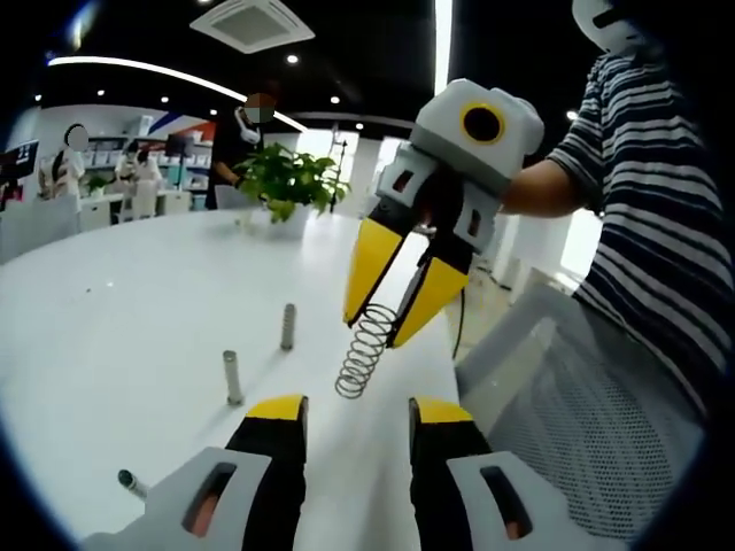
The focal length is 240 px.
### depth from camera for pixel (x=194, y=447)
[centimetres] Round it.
12cm

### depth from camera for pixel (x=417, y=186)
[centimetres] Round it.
13cm

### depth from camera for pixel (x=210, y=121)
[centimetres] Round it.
338cm

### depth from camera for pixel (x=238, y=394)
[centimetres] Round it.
18cm

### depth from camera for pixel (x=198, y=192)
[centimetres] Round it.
360cm

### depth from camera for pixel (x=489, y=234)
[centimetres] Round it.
13cm

